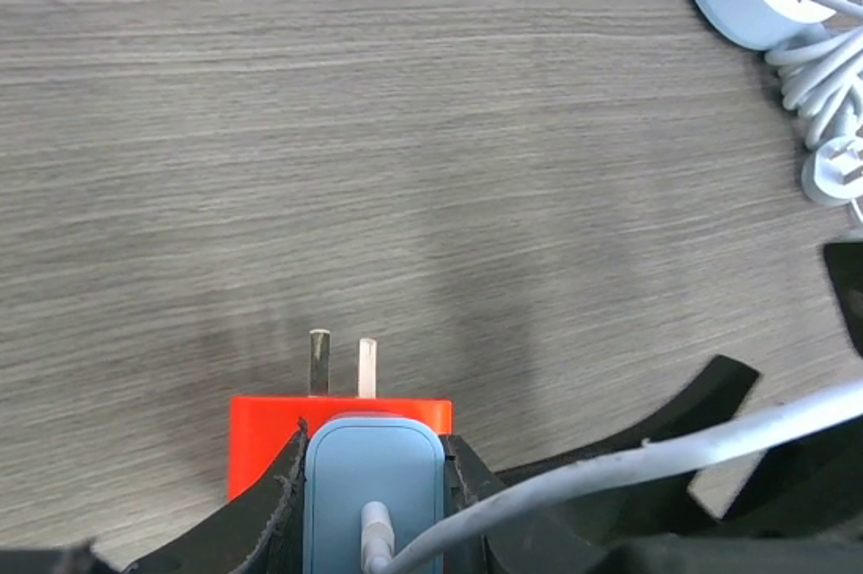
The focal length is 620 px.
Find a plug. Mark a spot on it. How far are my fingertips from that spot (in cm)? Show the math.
Where the fingertips would meet: pixel (380, 448), depth ≈ 14.9 cm
Plug: pixel (840, 175), depth ≈ 35.3 cm
Ahead = object depth - fingertip depth = 35.3 - 14.9 = 20.4 cm
Right of the fingertips ≈ 26.0 cm
Down from the fingertips ≈ -13.2 cm
Total distance = √(ahead² + right² + down²) = √(20.4² + 26.0² + (-13.2)²) = 35.6 cm
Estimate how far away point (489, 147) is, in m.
0.282
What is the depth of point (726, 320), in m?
0.347
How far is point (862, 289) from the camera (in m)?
0.183
